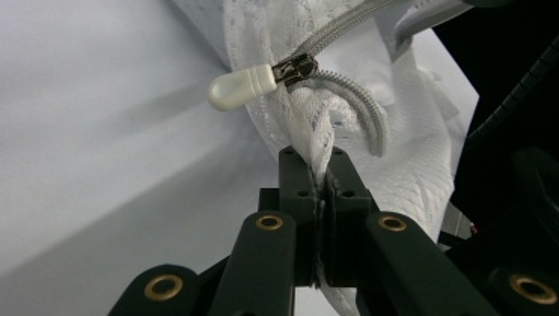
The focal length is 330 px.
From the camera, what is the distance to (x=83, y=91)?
0.356 feet

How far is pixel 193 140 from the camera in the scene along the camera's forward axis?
0.419 ft

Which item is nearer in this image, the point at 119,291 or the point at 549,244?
the point at 119,291

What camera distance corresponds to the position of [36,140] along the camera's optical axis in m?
0.10

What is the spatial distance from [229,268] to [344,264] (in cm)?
3.4

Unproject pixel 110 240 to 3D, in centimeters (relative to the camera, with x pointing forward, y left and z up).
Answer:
(9.7, 5.0, -2.4)

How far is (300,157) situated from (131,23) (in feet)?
0.30

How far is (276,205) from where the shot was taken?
0.09 meters

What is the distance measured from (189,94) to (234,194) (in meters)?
0.05

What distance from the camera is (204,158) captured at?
128mm

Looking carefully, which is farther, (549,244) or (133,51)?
(549,244)

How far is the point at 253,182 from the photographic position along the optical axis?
0.454ft

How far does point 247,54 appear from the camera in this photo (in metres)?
0.10

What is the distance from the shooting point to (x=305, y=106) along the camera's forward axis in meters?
0.10

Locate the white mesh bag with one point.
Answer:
(406, 157)

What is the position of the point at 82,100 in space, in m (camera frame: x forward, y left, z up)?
(0.107, 0.065, 0.019)

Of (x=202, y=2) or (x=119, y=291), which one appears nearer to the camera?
(x=119, y=291)
